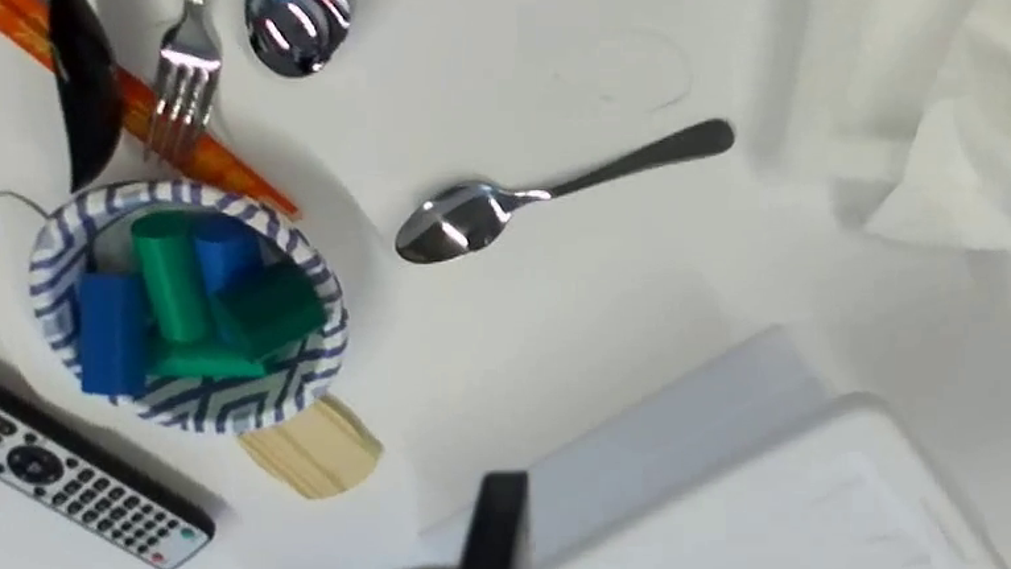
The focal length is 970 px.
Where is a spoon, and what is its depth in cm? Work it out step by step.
Position in the image: (461, 219)
Edges: (396, 241), (732, 129)
Size in the image = √((732 - 396)² + (241 - 129)²) = 354 px
Actual size ≈ 18.2 cm
Distance = focal length × actual size / size in the image = 970 × 18.2 / 354 = 49.9 cm
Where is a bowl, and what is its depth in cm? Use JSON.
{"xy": [226, 407], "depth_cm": 51.0}
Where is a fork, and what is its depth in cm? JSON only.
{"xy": [192, 64], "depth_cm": 44.6}
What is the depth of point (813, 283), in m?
0.542
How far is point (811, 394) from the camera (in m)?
0.589
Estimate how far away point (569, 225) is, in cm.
51.0
